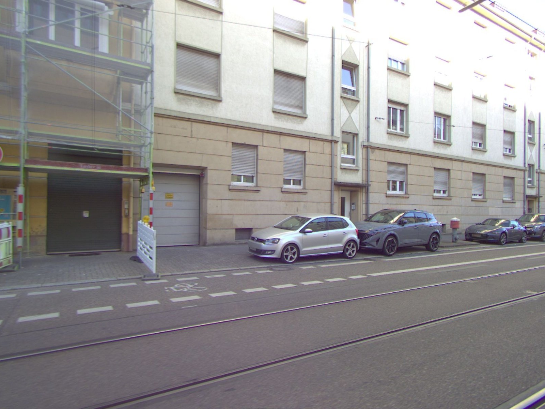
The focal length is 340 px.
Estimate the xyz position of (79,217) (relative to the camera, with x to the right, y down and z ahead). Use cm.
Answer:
(-612, 39, 1052)

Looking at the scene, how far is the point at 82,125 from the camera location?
28.9ft

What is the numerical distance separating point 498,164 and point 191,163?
22667mm

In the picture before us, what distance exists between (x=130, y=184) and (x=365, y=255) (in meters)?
8.38

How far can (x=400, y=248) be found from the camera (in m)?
13.4

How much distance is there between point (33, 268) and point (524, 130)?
1348 inches

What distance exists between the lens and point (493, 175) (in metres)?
24.0

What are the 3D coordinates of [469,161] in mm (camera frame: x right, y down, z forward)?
(13023, -2746, 22451)

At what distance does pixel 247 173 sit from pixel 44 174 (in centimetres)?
707

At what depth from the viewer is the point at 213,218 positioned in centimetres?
1279

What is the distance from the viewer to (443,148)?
20.9 m

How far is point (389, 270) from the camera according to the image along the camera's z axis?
337 inches

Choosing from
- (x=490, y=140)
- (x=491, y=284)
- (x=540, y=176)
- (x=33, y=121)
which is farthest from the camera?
(x=540, y=176)

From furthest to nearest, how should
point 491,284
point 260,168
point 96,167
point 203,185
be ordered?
point 260,168, point 203,185, point 96,167, point 491,284

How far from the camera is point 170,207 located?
12.6 metres

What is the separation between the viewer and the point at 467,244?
50.6 feet

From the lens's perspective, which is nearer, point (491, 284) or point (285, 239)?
point (491, 284)

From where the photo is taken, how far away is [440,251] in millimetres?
13068

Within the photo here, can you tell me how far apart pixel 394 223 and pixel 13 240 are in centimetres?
1234

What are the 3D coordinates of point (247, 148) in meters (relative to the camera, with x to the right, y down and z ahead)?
(-1.02, -2.20, 13.81)

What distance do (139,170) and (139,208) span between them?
1.79 m

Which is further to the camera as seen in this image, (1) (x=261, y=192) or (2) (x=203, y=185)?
(1) (x=261, y=192)

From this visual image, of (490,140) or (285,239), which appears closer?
(285,239)
